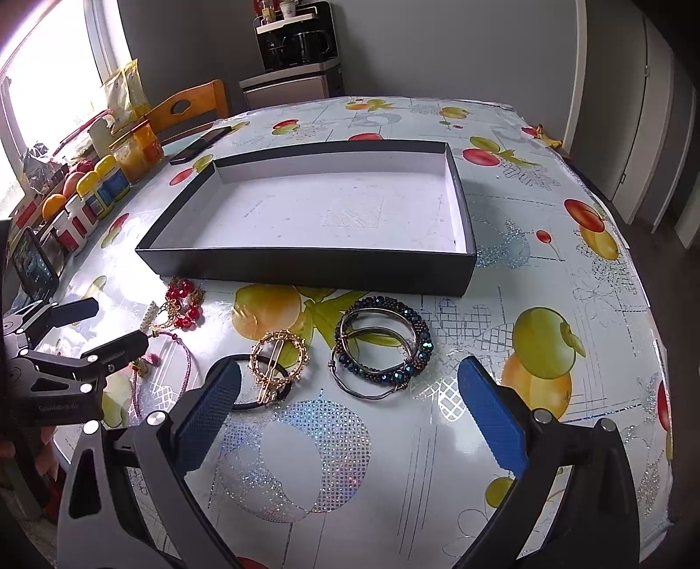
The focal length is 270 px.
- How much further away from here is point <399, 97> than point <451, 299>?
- 33 cm
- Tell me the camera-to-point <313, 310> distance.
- 18 cm
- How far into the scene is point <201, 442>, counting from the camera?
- 7 cm
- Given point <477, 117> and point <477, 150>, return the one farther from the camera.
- point <477, 117>
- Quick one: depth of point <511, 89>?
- 90 cm
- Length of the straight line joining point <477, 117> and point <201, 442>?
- 59 cm
